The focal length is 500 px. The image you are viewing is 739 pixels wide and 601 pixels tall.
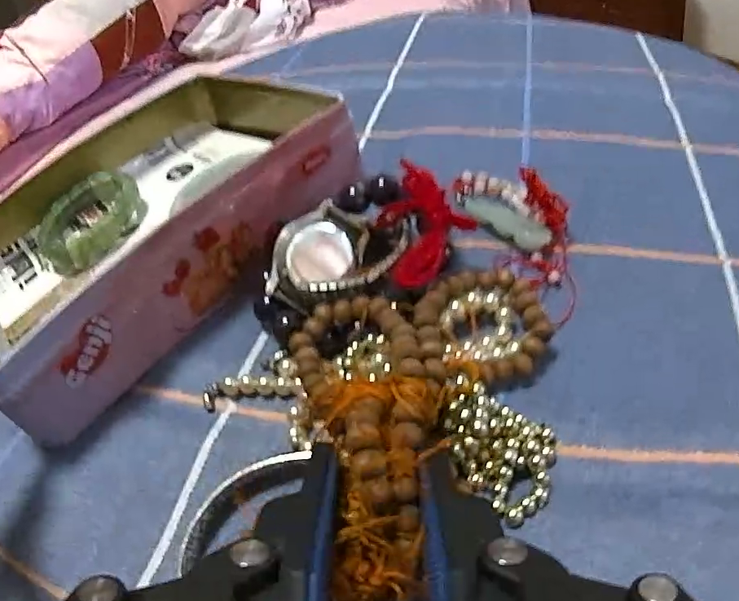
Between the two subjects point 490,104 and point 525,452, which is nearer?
point 525,452

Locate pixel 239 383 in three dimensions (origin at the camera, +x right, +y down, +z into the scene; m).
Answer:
(-0.047, 0.029, 0.173)

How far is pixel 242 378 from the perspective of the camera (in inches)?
6.87

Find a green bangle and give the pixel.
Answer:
[77, 259]

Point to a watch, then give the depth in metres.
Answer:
[322,255], 0.186 metres

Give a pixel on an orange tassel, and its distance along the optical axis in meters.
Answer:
(398,459), 0.111 meters

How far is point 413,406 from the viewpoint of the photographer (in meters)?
0.12

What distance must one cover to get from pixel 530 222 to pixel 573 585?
161 millimetres

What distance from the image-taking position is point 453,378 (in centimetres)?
14.3

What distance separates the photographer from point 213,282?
0.20 m

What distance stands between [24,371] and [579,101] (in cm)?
30.7

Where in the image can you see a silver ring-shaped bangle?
(224, 492)

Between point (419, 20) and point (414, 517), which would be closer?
point (414, 517)

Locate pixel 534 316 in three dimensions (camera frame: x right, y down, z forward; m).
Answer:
(0.055, 0.005, 0.161)

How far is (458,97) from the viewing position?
0.944 ft

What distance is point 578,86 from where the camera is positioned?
27.6 cm

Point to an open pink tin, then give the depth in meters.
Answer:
[159,329], 0.182 meters

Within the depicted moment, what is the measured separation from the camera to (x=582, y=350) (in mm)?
159

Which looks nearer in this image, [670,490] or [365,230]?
[670,490]

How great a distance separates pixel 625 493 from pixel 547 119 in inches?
8.22

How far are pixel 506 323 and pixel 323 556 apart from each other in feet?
0.37

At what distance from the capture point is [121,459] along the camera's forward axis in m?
0.16
